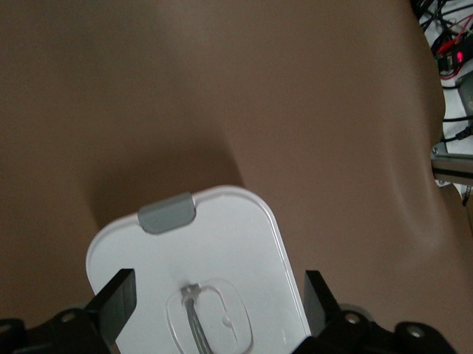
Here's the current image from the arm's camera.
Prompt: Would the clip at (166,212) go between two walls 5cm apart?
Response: Yes.

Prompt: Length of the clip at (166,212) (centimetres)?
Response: 7.0cm.

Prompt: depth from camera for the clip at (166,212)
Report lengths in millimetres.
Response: 342mm.

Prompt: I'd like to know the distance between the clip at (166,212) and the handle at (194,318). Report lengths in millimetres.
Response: 150mm.

